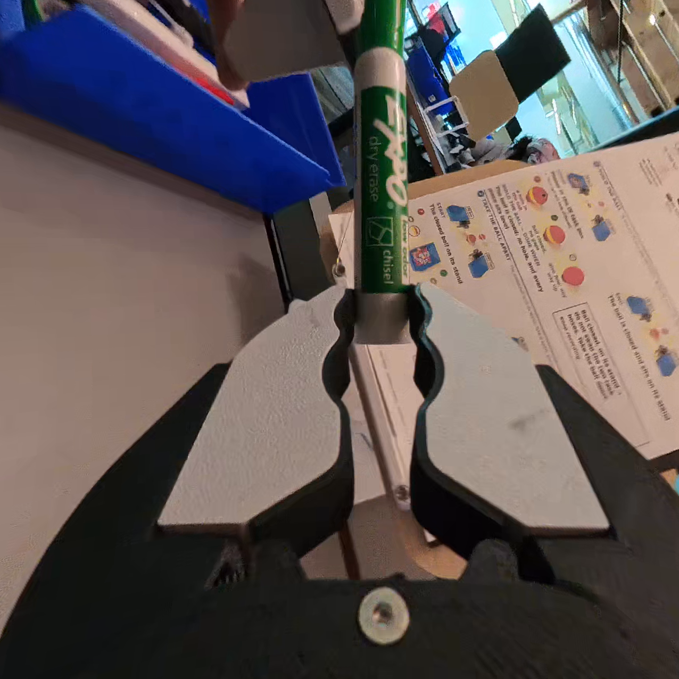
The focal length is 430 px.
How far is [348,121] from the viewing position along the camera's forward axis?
7.972ft

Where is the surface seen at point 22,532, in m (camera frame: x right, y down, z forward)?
(-0.150, 0.091, 0.232)

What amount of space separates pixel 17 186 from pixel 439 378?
0.315 metres

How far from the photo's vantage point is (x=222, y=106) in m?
0.322

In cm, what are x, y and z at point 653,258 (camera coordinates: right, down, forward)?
(29.9, -7.9, 36.9)

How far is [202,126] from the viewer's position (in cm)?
34.2

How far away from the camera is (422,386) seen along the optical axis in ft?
0.354

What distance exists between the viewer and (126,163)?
1.199ft

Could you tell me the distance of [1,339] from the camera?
9.95 inches

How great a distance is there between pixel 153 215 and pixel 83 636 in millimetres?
363

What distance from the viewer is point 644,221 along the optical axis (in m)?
0.378

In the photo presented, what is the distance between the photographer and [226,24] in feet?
0.595

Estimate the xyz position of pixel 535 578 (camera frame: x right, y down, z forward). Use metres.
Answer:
(0.029, 0.034, 0.061)

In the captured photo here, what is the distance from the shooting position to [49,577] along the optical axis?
0.209 ft

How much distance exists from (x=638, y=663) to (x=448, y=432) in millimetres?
39
